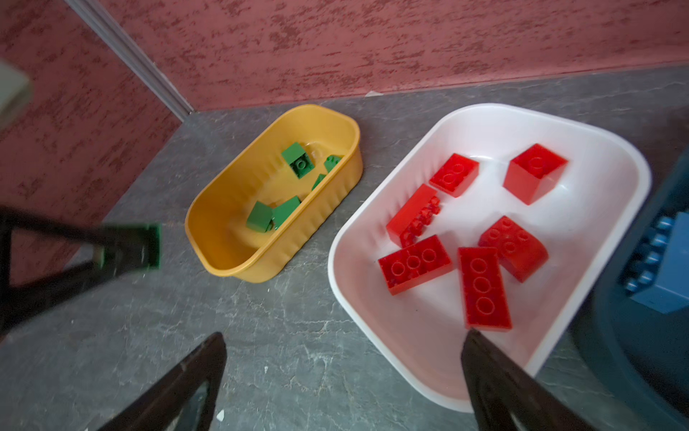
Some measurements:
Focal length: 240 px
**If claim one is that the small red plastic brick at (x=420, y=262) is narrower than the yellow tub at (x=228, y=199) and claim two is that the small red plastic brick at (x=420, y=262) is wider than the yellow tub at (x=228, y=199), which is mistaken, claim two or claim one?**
Claim two.

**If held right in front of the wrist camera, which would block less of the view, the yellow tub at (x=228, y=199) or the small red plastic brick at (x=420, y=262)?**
The small red plastic brick.

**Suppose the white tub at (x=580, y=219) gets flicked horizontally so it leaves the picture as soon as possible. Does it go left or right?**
Right.

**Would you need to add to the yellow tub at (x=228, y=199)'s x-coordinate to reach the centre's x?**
Yes.

